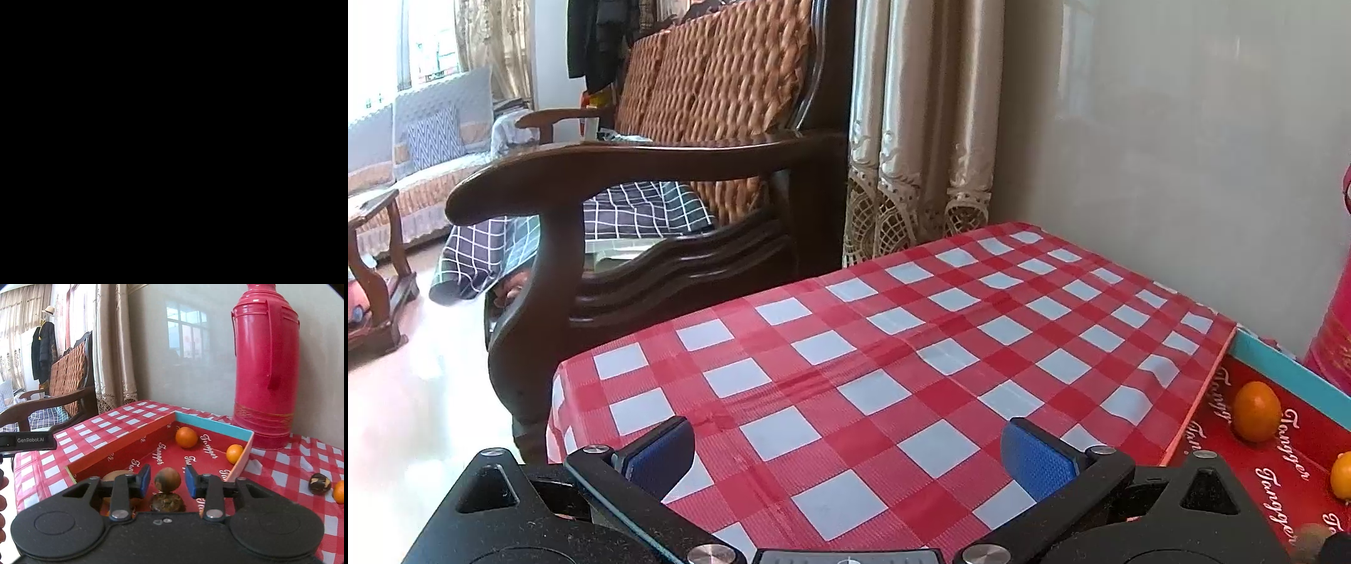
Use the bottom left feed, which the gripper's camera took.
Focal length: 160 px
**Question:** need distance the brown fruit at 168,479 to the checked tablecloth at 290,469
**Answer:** Straight line: 22.1 centimetres.

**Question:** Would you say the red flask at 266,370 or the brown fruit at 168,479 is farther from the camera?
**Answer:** I think the red flask.

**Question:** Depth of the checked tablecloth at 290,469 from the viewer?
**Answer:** Close to 21.4 centimetres.

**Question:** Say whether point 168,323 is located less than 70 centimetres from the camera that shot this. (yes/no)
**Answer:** Yes.

